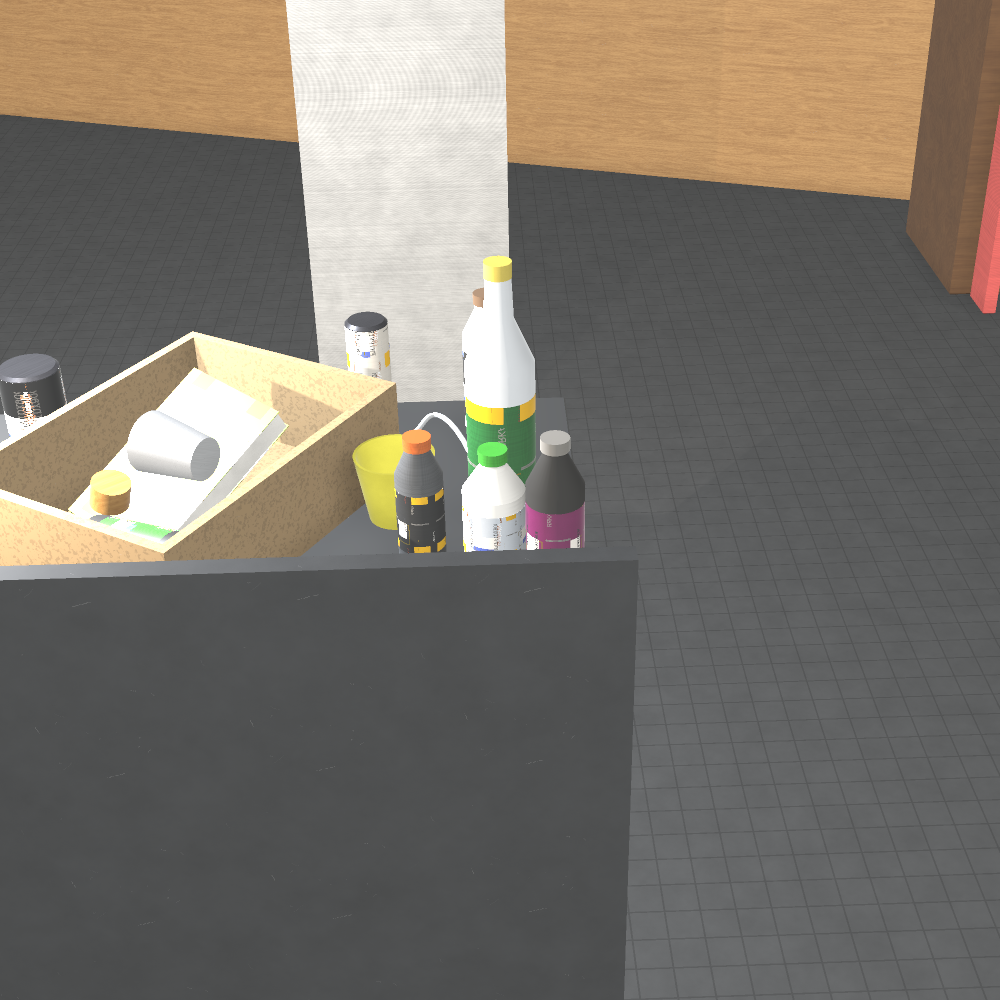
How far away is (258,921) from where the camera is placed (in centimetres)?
136.3

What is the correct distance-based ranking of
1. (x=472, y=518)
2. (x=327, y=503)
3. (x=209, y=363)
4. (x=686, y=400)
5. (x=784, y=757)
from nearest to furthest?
(x=472, y=518) < (x=327, y=503) < (x=209, y=363) < (x=784, y=757) < (x=686, y=400)

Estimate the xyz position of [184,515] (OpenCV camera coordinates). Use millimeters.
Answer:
(-336, 17, 1592)

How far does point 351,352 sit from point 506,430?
0.313m

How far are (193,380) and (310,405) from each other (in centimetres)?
14.8

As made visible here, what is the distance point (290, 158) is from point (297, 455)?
3.591 meters

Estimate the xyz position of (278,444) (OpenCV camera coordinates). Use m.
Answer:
(-0.271, -0.068, 1.831)

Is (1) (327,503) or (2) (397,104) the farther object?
(2) (397,104)

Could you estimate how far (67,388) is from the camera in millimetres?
3554

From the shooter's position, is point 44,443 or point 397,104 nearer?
point 44,443

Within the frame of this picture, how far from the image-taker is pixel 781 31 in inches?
172.63

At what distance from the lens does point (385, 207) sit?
312.3 cm

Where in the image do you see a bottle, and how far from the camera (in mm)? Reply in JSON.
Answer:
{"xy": [500, 377], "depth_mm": 1568}

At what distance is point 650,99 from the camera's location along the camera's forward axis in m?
4.618

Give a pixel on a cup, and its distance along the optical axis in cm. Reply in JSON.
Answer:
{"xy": [171, 448], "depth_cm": 157.3}

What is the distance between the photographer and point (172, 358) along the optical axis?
70.87 inches

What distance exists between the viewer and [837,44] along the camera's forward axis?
435.1cm

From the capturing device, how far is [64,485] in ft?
5.549

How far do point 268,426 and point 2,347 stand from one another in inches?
93.21
